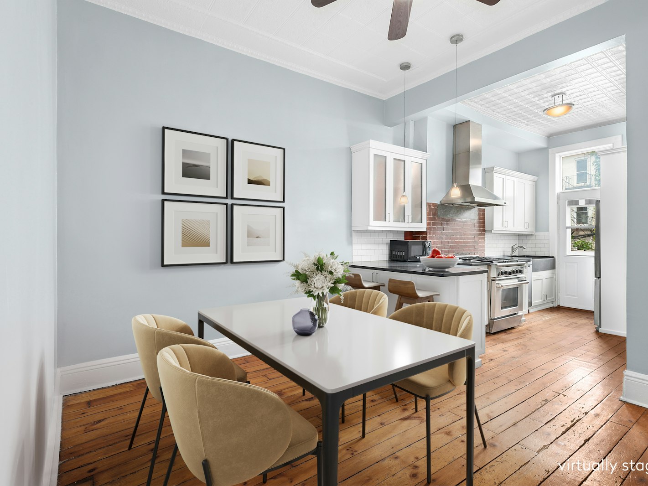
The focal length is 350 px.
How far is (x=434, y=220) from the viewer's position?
5.19 metres

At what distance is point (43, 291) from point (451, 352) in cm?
194

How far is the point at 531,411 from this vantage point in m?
2.47

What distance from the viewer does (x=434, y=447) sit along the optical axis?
2022 millimetres

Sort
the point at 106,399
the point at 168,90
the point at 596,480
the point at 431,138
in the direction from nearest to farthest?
the point at 596,480
the point at 106,399
the point at 168,90
the point at 431,138

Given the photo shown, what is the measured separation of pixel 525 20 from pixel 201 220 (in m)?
3.43

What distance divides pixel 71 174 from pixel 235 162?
1344mm

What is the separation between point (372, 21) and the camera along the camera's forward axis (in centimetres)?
319

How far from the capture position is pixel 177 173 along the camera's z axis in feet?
10.2

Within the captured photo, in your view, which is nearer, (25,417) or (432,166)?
(25,417)

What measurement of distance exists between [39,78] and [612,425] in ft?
12.3

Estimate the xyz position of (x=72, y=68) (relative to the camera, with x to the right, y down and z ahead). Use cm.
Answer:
(-195, -135, 268)

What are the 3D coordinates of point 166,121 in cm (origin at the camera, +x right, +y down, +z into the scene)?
(-141, -109, 311)

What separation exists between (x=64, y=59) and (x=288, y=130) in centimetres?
202

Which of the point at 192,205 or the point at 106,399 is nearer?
the point at 106,399

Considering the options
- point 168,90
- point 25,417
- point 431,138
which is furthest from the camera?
point 431,138

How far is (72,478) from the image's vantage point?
1.75 m

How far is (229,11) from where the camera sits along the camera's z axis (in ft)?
9.92

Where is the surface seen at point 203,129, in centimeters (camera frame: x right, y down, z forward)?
(-115, -108, 330)

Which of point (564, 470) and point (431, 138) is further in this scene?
point (431, 138)

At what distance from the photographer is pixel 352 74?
4.18 m

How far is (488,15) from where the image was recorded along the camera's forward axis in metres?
3.07

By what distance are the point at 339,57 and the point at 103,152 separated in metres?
2.55
